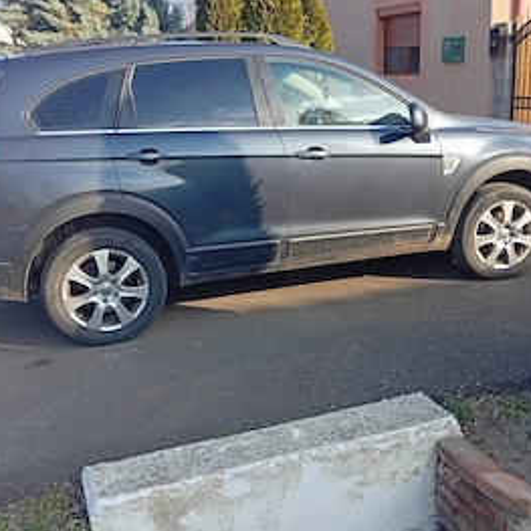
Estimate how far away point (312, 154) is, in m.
3.786
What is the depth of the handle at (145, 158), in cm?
355.2
